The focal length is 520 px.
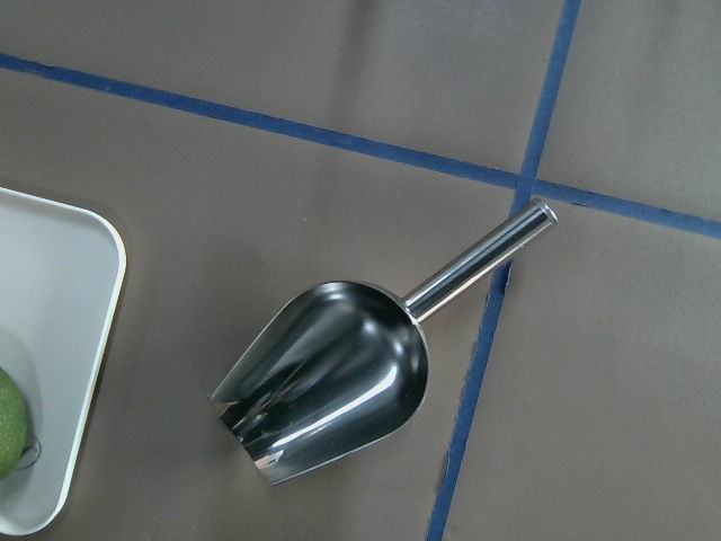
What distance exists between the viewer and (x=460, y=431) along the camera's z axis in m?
0.337

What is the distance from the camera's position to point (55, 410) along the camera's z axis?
0.354 metres

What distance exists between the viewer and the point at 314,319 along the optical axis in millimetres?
306

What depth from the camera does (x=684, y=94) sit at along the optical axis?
0.327 meters

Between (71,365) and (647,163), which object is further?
(71,365)

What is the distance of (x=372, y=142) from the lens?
34.2 centimetres

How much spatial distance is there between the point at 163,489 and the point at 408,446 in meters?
0.168

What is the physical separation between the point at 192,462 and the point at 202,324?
9.4 centimetres

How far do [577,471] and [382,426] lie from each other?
13.2cm

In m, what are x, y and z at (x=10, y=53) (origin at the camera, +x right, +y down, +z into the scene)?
(-0.245, -0.150, 0.361)

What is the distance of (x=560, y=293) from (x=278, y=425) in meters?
0.196

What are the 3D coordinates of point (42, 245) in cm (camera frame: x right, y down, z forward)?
(-21.7, -1.6, 35.4)

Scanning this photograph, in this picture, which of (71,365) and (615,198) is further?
(71,365)

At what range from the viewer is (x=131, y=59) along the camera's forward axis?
35.4 centimetres

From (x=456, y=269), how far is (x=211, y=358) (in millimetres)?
176

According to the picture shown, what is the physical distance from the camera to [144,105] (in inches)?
13.91

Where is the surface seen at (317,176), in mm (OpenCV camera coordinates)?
(-30, -61, 344)

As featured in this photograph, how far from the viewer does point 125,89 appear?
13.95 inches

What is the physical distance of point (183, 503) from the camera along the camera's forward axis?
0.351 meters

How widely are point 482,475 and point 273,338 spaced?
16.1 centimetres
